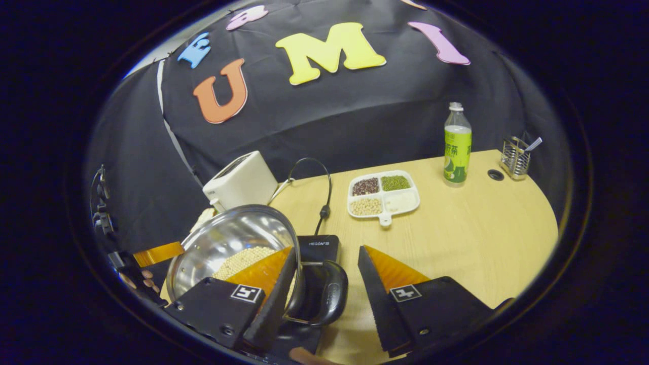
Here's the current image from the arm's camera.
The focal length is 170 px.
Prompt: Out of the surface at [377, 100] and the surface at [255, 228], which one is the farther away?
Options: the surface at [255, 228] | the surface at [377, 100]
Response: the surface at [377, 100]

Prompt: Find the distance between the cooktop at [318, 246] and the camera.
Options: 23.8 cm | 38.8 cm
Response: 23.8 cm

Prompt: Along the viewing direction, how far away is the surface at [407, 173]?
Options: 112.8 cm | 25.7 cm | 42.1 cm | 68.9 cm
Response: 42.1 cm

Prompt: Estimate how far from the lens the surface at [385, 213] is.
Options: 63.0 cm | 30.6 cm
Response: 30.6 cm

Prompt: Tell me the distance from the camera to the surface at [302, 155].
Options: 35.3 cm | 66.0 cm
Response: 66.0 cm

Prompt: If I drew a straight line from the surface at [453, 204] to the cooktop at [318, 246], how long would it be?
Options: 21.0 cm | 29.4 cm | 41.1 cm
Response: 29.4 cm

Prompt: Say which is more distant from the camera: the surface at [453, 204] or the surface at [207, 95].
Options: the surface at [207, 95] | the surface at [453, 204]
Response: the surface at [207, 95]

